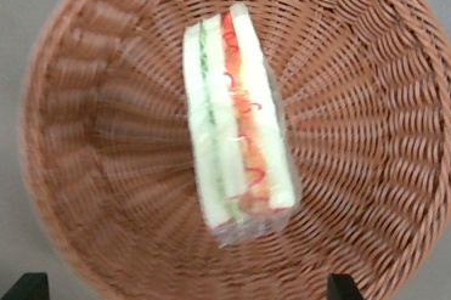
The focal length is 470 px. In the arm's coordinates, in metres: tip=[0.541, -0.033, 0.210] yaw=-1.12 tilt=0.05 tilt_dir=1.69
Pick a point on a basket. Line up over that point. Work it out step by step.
Basket: pixel (360, 54)
Going straight down, the gripper lands at: (209, 210)
Gap right in the picture ≈ 0.101 m
Gap up in the picture ≈ 0.079 m
Picture right, in the arm's axes = (cos(yaw), sin(yaw)) = (cos(-1.12), sin(-1.12)) = (0.436, -0.900)
Picture up, in the arm's axes = (-sin(yaw), cos(yaw)) = (0.900, 0.436)
Move = gap right × picture right + gap up × picture up = 0.101 × (0.436, -0.900) + 0.079 × (0.900, 0.436) = (0.115, -0.056) m
New position = tip + move = (0.541, -0.033) + (0.115, -0.056) = (0.656, -0.089) m
Length of the move = √(0.115² + (-0.056)²) = 0.128 m
Lined up before moving (within 0.02 m)? 0.128 ≥ 0.02, so no
